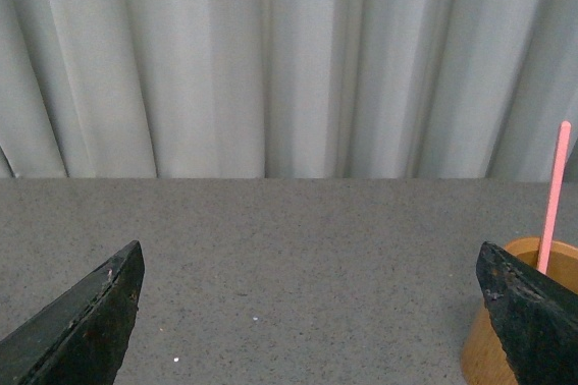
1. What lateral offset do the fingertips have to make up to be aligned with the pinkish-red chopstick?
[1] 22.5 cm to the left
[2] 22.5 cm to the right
2
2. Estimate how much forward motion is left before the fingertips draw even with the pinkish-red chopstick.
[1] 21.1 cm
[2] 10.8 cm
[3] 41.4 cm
1
